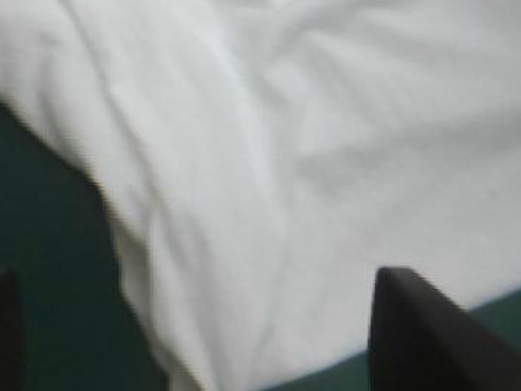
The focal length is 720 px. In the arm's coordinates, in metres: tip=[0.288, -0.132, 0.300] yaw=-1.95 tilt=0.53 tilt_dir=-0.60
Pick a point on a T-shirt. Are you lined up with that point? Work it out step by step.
T-shirt: pixel (318, 78)
Going straight down, the gripper lands at: (143, 268)
Error right in the image ~ 0.088 m
Error up in the image ~ 0.089 m
Image right, in the arm's axes = (cos(yaw), sin(yaw)) = (cos(-1.95), sin(-1.95)) = (-0.370, -0.929)
Image up, in the arm's axes = (-sin(yaw), cos(yaw)) = (0.929, -0.370)
Move = error right * image right + error up * image up = 0.088 * (-0.370, -0.929) + 0.089 * (0.929, -0.370) = (0.050, -0.115) m
New position = tip + move = (0.288, -0.132) + (0.050, -0.115) = (0.338, -0.247) m
Distance to move = sqrt(0.050**2 + (-0.115)**2) = 0.125 m
Lined up (within 0.02 m)? 0.125 >= 0.02, so no
